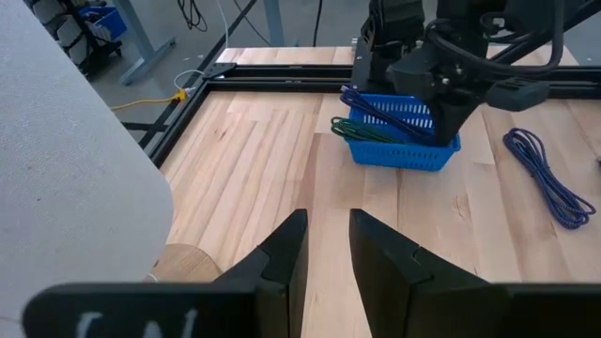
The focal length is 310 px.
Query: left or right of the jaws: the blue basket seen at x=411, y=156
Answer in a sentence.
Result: Relative to the gripper, the blue basket seen at x=411, y=156 is on the right.
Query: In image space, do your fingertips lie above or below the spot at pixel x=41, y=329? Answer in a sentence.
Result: In the image, the fingertips are above the spot at pixel x=41, y=329.
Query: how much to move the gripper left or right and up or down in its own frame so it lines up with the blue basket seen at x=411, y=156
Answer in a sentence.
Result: To center the blue basket seen at x=411, y=156 on the tool axis, the gripper moves 13.9 cm to the right and 6.8 cm down.
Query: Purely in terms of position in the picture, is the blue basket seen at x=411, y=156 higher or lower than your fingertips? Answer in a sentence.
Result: In the picture, the blue basket seen at x=411, y=156 appears higher than the fingertips.
